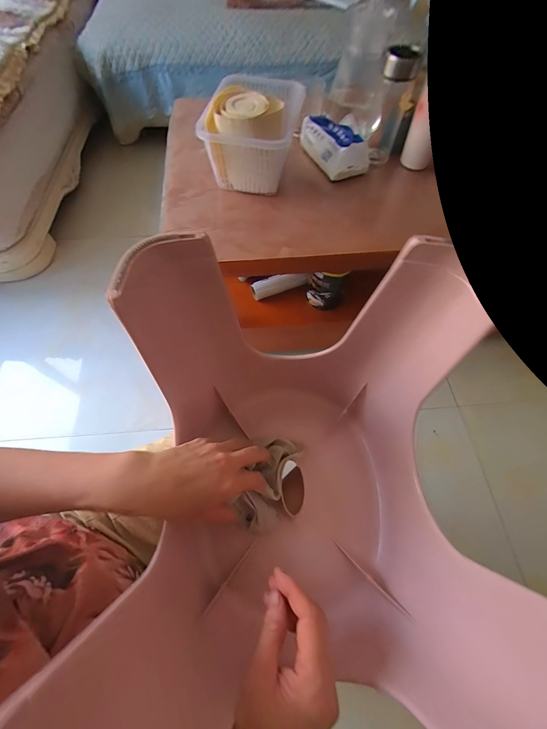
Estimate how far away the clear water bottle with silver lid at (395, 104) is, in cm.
61.9
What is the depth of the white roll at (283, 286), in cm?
80.4
